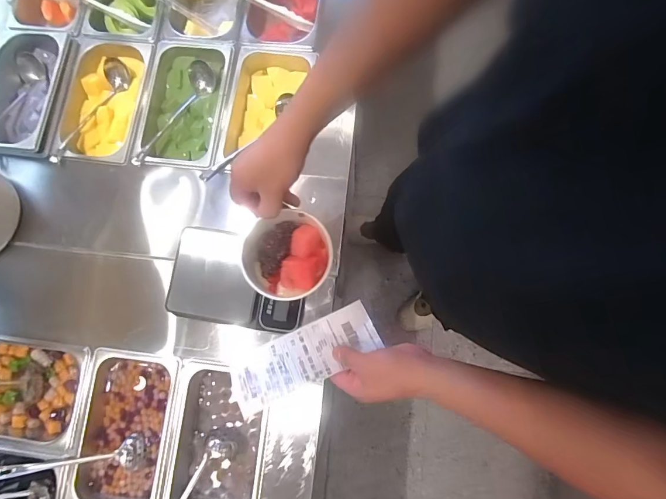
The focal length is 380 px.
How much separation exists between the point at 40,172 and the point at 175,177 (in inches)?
10.13

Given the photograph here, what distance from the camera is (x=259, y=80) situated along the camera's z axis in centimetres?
78.7

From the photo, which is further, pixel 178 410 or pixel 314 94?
pixel 178 410

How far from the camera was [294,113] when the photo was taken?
393 millimetres

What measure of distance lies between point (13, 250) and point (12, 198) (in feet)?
0.310

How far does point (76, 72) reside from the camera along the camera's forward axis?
0.755m

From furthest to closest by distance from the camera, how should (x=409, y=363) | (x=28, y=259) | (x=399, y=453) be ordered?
1. (x=399, y=453)
2. (x=28, y=259)
3. (x=409, y=363)

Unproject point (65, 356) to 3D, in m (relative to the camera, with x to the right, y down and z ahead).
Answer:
(-0.476, 0.191, 0.676)

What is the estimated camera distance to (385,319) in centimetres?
140.0

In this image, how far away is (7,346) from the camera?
0.670m

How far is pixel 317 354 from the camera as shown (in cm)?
49.7

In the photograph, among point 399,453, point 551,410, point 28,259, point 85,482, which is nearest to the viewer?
point 551,410

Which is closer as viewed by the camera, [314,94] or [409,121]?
[314,94]

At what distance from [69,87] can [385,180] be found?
1071mm

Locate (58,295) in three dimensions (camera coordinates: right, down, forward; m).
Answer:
(-0.489, 0.082, 0.678)

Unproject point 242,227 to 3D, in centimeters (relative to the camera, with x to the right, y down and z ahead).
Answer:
(-17.0, -4.1, 71.5)

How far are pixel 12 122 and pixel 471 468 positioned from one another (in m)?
1.555

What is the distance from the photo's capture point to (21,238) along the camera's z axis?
68.6 cm

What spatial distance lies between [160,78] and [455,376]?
2.558 ft

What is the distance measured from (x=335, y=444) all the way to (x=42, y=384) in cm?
95.3

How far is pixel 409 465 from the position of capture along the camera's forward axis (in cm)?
130.2

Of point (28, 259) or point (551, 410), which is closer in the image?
point (551, 410)

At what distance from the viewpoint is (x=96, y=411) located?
2.181 ft
